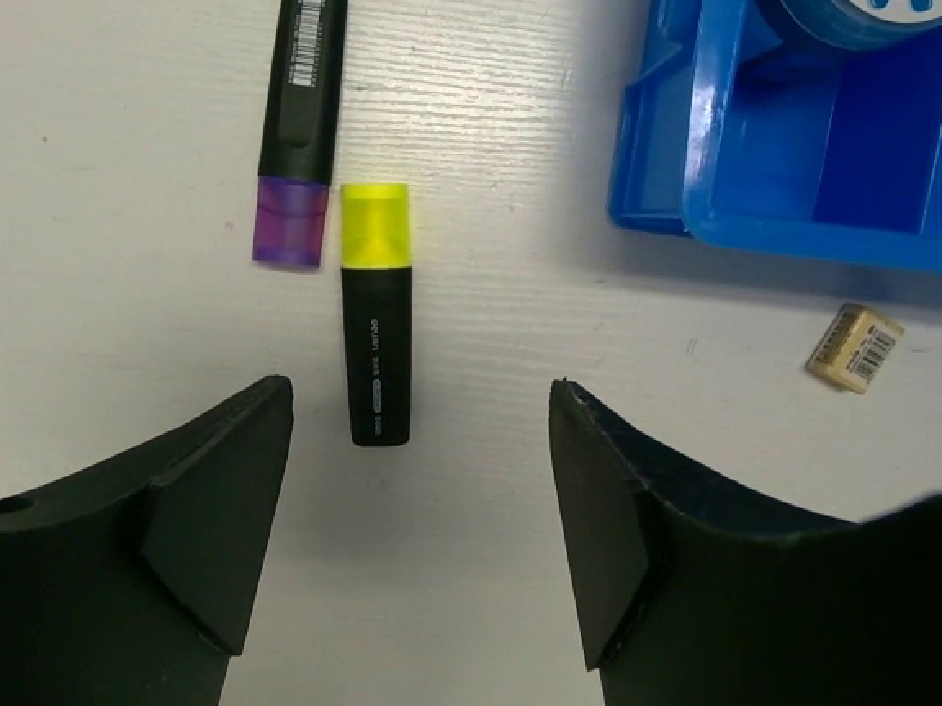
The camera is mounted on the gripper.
How much jaw opening does the small beige eraser at (x=862, y=337) require?
(a) 2.5 cm
(b) 1.3 cm
(c) 4.7 cm
=> (a)
